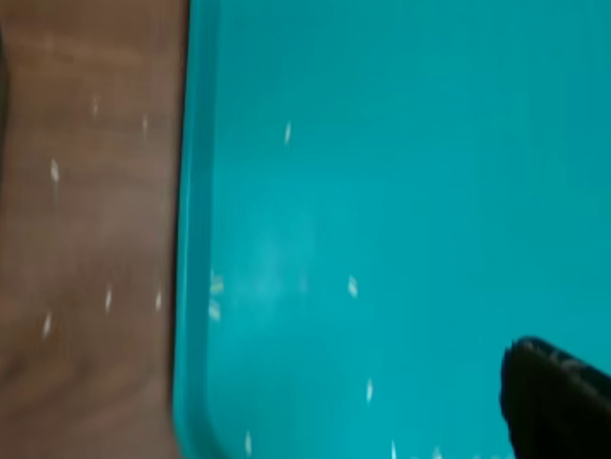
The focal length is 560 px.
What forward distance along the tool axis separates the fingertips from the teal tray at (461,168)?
19.5 cm.
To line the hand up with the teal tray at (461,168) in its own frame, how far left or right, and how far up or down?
11.8 cm right and 6.2 cm down.
